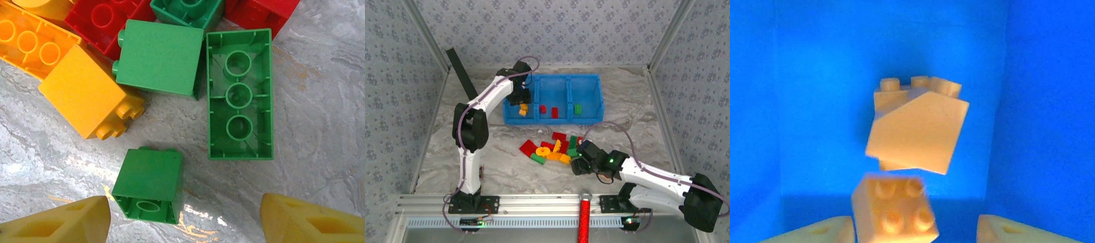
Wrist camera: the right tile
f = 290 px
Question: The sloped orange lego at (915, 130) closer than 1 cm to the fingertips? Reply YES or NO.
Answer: NO

